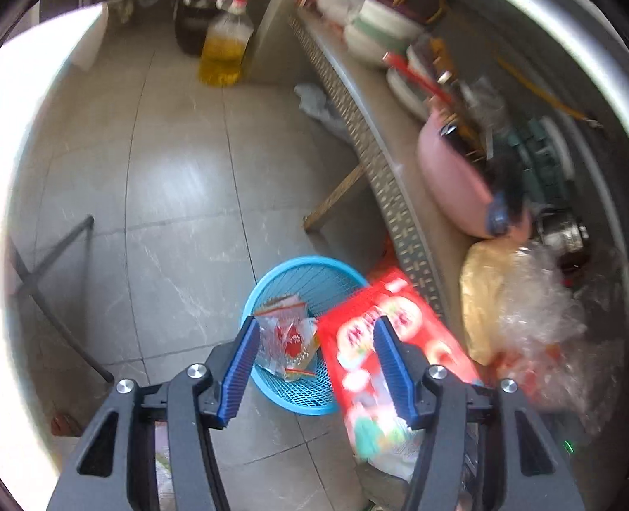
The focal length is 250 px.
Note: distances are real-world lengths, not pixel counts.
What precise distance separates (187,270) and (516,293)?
595 millimetres

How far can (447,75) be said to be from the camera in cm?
18.1

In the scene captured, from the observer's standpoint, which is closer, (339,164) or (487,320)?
(487,320)

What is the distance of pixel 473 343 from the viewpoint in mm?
280

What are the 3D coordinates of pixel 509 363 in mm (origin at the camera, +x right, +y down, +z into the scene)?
(262, 143, 242)

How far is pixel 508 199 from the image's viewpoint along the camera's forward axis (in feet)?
0.853

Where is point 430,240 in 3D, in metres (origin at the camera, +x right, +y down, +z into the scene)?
(0.155, -0.020, 0.313)

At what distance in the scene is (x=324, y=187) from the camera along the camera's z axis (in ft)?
2.393

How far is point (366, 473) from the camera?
1.619 feet

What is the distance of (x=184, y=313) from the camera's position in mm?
468

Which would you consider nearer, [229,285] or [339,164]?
[229,285]

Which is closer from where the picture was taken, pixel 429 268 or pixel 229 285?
pixel 429 268

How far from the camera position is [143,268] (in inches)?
17.96

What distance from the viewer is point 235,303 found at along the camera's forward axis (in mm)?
522

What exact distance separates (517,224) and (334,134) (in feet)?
2.279

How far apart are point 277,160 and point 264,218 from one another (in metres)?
0.198

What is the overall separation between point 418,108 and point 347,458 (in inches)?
32.02
